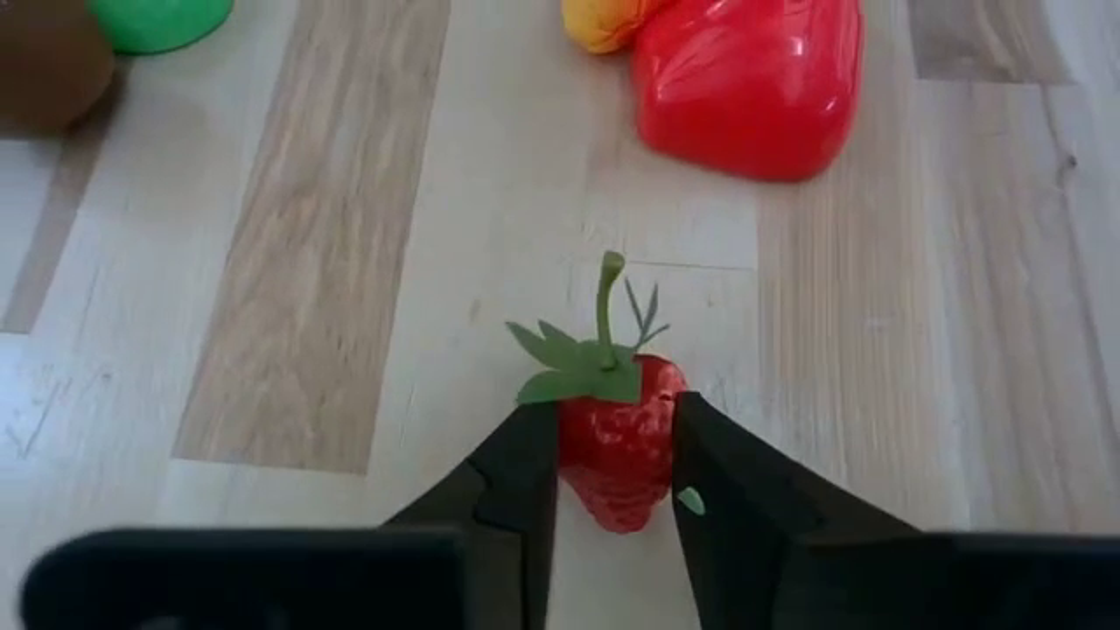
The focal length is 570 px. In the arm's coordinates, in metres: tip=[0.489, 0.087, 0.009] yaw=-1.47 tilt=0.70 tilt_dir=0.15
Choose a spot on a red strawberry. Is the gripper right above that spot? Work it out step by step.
Red strawberry: pixel (616, 445)
Where the gripper would land: (615, 412)
Offset right in the picture ≈ 0.000 m
Offset up in the picture ≈ -0.007 m
Picture right, in the arm's axes = (cos(yaw), sin(yaw)) = (cos(-1.47), sin(-1.47)) = (0.101, -0.995)
Picture up, in the arm's axes = (-sin(yaw), cos(yaw)) = (0.995, 0.101)
Move = offset right · picture right + offset up · picture up = 0.000 · (0.101, -0.995) + (-0.007) · (0.995, 0.101) = (-0.007, -0.001) m
Target = tip + move = (0.489, 0.087) + (-0.007, -0.001) = (0.482, 0.086) m
Length of the move = √((-0.007)² + (-0.001)²) = 0.007 m
Lined up (within 0.02 m)? 0.007 < 0.02, so yes
